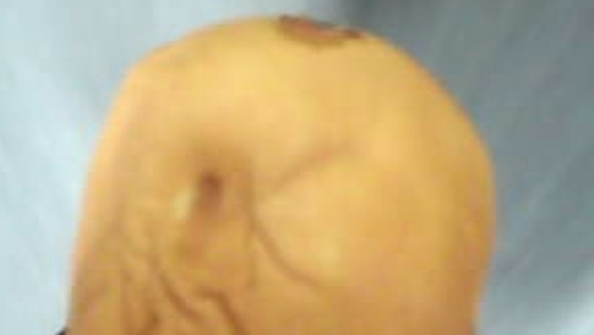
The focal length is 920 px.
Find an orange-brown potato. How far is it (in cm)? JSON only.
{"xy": [286, 240], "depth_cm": 8.3}
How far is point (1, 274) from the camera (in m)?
0.19
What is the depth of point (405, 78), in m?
0.10
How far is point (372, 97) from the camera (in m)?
0.09
